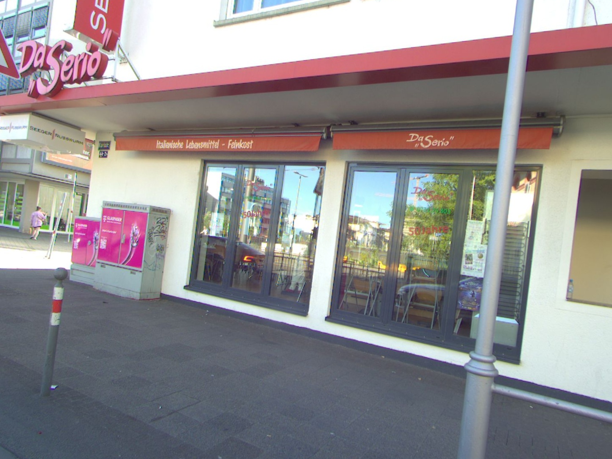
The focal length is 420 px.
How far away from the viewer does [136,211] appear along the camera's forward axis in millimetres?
7936

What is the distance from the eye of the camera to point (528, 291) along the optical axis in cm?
517

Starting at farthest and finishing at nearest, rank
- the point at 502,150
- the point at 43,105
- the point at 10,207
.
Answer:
the point at 10,207
the point at 43,105
the point at 502,150

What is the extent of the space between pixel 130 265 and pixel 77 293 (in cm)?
109

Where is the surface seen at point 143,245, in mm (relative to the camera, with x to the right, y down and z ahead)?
(-3027, 290, 7792)

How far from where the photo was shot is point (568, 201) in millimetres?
5002

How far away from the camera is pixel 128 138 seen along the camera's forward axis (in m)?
8.45

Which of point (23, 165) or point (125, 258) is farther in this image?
point (23, 165)

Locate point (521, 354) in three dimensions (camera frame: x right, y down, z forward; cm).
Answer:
(266, 148, 511)

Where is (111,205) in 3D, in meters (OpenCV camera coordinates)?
(-3.86, -0.45, 8.31)

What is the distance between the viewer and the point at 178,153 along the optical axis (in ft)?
27.2

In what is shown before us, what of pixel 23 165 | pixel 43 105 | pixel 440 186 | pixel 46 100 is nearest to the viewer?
pixel 46 100

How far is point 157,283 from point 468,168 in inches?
231

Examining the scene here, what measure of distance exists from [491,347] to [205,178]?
5.58 metres

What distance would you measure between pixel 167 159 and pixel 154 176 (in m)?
0.49

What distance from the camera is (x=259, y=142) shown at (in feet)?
22.4

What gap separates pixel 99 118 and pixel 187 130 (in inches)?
69.4

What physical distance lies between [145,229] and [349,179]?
3953 mm

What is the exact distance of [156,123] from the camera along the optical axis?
8.10 meters

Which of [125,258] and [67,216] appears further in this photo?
[67,216]

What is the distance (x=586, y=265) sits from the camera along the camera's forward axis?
257 inches

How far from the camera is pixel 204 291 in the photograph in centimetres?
767

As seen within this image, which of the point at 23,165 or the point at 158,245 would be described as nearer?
the point at 158,245
